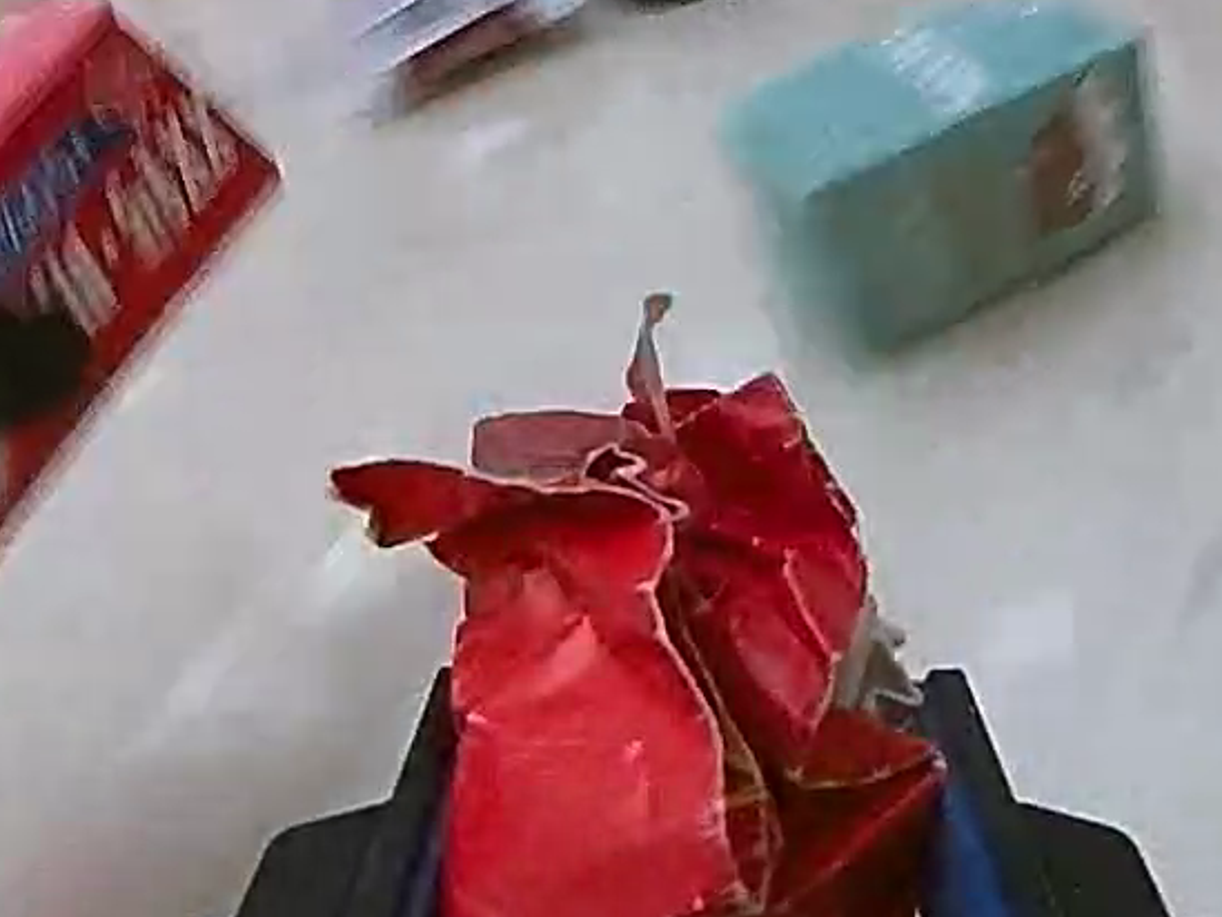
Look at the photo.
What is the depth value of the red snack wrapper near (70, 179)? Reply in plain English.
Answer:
The depth is 8.1 inches.
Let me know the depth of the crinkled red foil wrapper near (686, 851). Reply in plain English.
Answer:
3.2 inches, roughly.
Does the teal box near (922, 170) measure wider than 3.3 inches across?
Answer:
No
